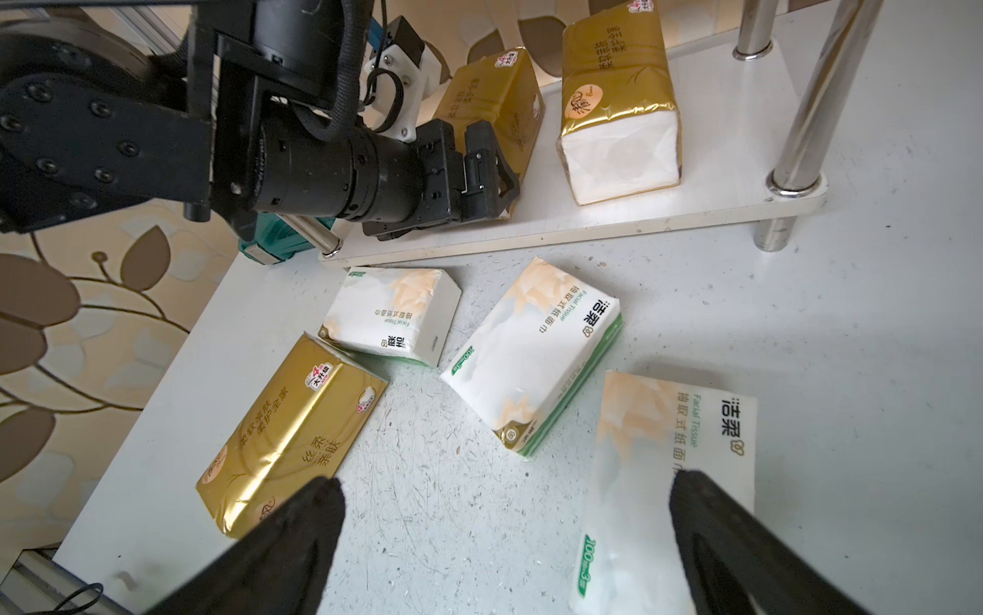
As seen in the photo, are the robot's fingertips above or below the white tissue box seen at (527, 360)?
Below

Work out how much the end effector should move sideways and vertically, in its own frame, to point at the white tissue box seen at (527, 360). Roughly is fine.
Right: 2 centimeters; down: 7 centimeters

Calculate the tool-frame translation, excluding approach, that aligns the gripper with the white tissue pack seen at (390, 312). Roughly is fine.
Left: 11 centimeters; down: 8 centimeters

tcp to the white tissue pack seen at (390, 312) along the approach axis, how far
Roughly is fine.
Approximately 25 centimeters

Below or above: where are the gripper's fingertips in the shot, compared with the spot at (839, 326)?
Below

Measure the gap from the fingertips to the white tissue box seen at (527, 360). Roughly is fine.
Approximately 18 centimeters

